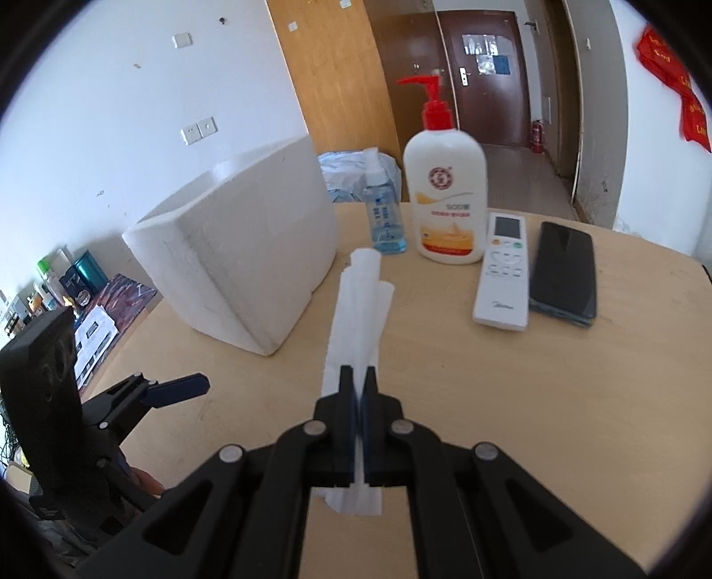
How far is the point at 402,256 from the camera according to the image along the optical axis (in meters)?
0.321

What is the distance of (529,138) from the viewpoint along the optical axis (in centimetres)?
263.4

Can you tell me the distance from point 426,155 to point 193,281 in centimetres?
23.0

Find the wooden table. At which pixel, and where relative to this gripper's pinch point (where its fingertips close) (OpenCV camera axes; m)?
(534, 401), offset (0.132, 0.037, 0.034)

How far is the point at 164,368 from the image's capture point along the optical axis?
28.2 centimetres

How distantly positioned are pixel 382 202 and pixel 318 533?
1.018 feet

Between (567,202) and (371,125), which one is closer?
(371,125)

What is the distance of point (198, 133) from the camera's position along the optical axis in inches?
35.10

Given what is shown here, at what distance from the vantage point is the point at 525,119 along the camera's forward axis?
8.082ft

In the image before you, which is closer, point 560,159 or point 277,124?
point 277,124

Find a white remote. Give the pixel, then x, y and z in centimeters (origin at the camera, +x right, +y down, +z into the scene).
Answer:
(503, 272), at (14.1, -3.0, 23.5)

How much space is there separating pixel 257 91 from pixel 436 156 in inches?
57.73

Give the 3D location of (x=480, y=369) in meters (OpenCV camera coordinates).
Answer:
(0.098, 0.052, 0.197)

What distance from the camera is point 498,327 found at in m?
0.208

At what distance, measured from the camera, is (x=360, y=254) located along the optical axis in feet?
0.423

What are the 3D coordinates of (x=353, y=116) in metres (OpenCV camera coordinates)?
(-0.020, -1.093, 1.333)

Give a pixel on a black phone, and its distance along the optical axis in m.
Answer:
[563,272], 0.223 m

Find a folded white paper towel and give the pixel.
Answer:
[356, 307]

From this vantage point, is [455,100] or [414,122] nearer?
[414,122]

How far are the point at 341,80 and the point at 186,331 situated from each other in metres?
1.562

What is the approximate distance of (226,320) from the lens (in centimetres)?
22.7
